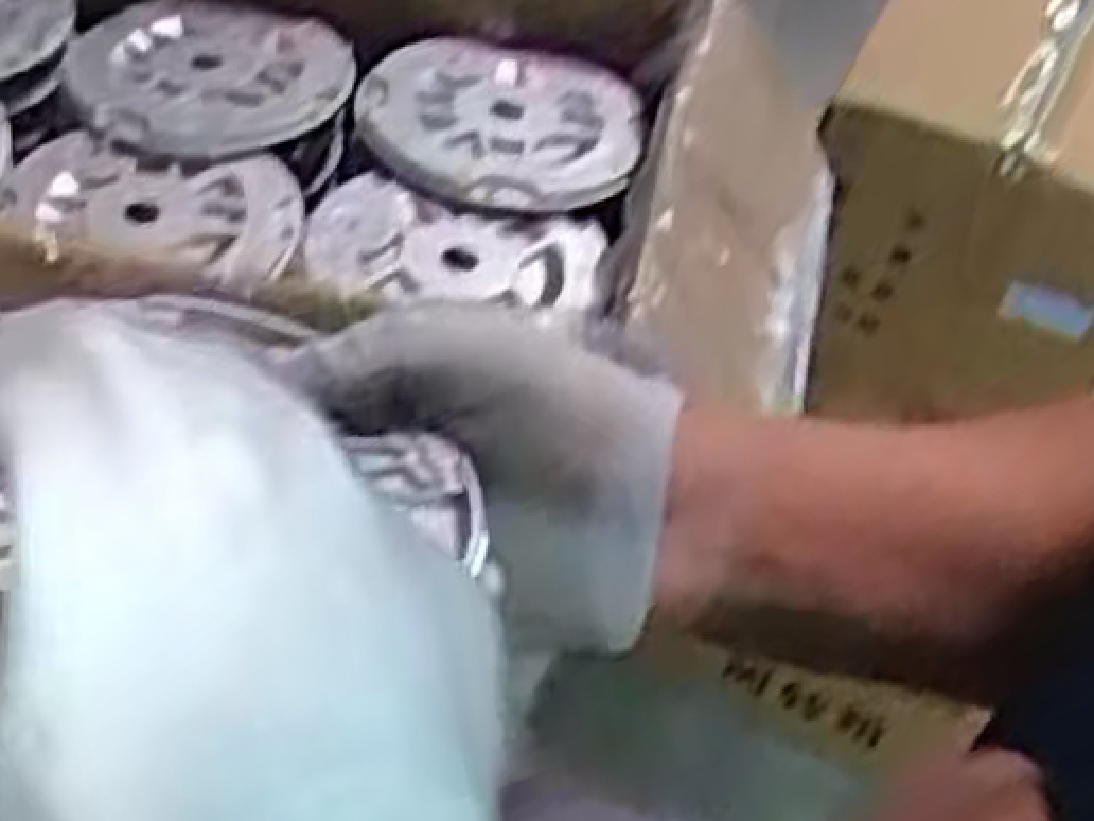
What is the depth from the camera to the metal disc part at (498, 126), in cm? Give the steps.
Opposite edges: (354, 105), (640, 157)
Physical size parallel to the image plane: about 13.7 cm
Size in the image = sqrt((640 - 354)^2 + (157 - 105)^2) = 291 px
Focal length: about 1620 px
Distance from the camera = focal length * physical size / size in the image = 1620 * 13.7 / 291 = 76.3 cm
